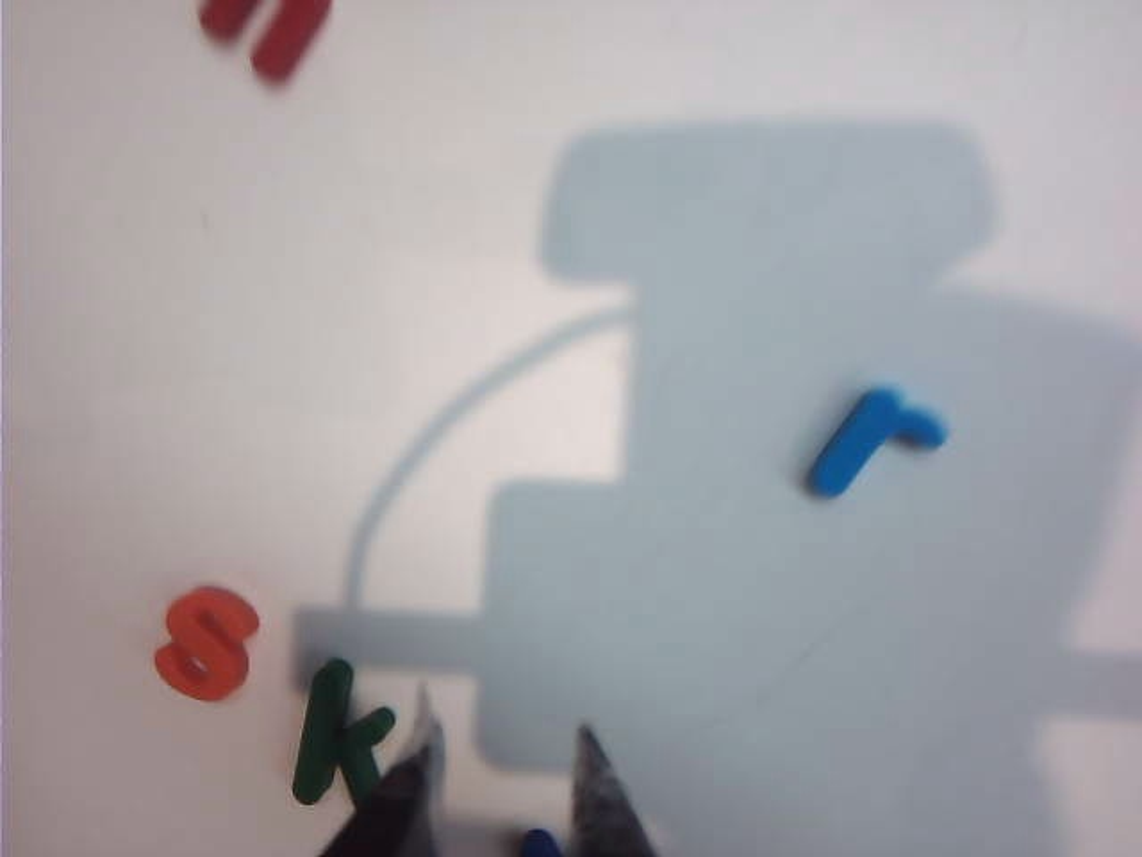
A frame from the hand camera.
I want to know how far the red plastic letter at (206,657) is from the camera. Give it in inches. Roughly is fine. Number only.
7

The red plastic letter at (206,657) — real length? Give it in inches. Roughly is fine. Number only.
1

